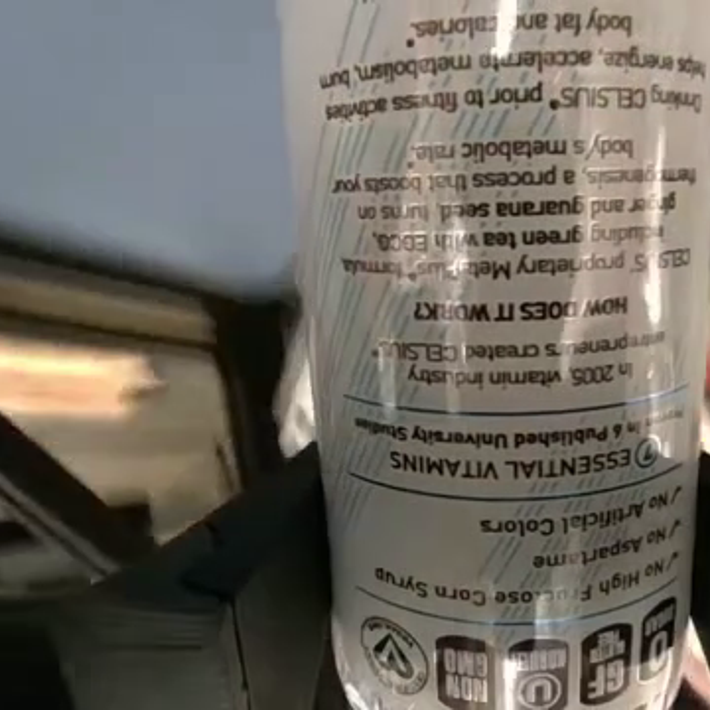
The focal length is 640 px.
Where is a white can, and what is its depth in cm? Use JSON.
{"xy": [505, 119], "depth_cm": 6.5}
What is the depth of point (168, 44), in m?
0.235
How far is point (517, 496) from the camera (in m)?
0.071
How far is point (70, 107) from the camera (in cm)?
25.2
